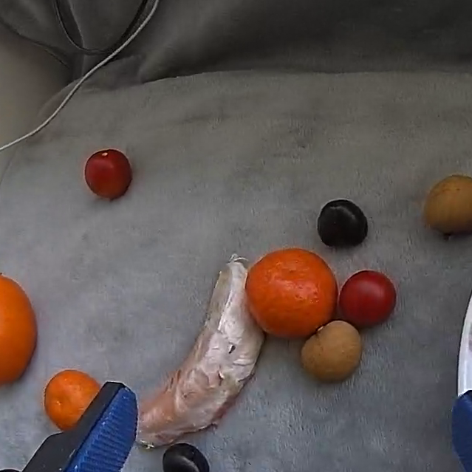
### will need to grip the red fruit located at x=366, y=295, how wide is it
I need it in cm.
2.4cm

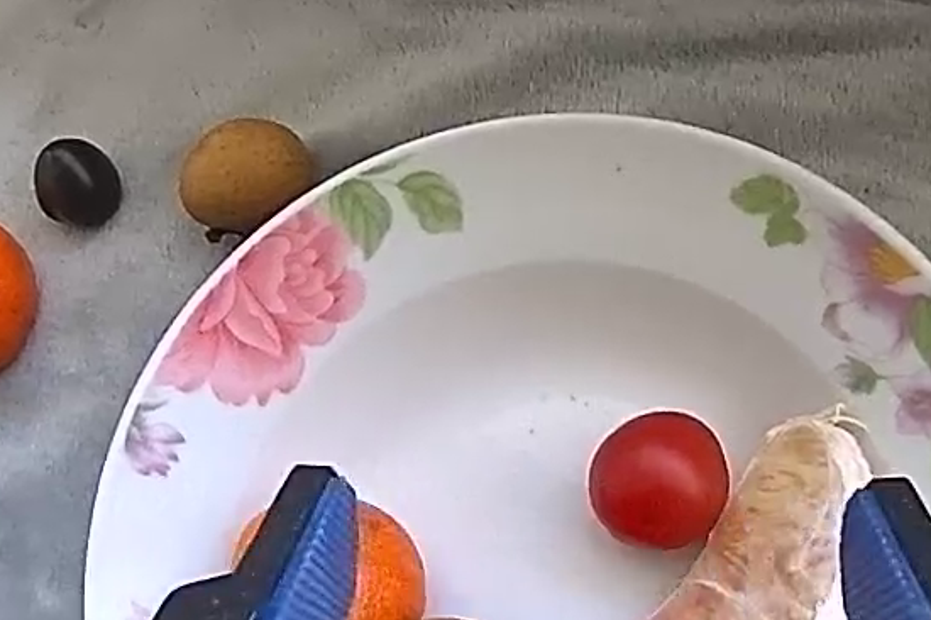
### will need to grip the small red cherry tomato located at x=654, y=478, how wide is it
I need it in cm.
2.5cm

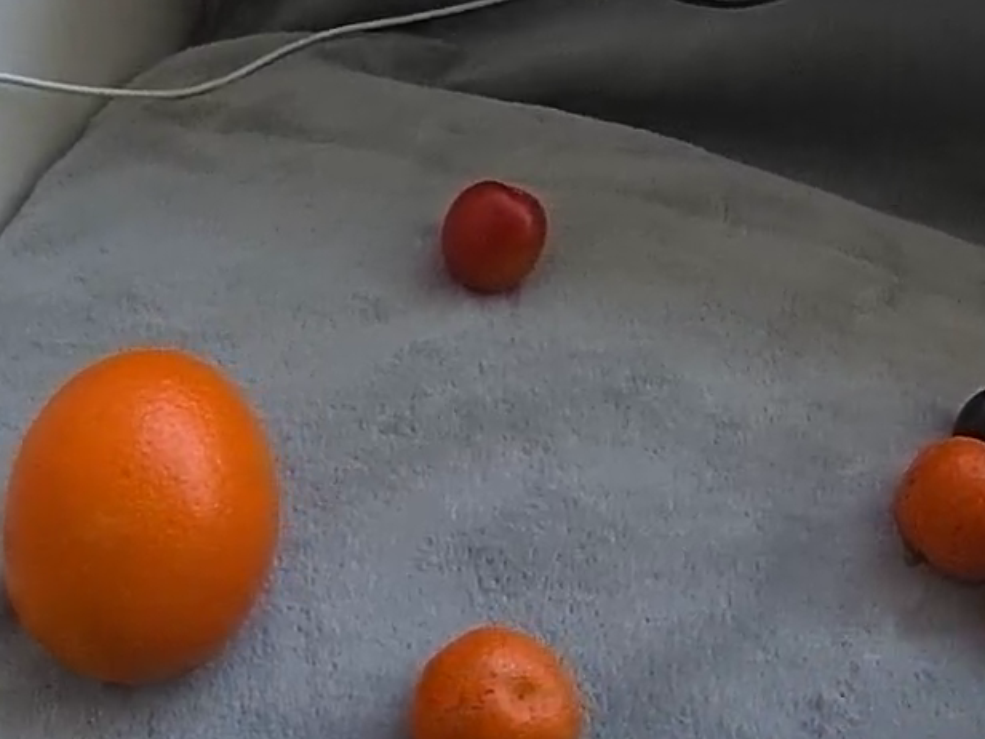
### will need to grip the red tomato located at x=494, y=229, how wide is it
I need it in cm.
3.0cm

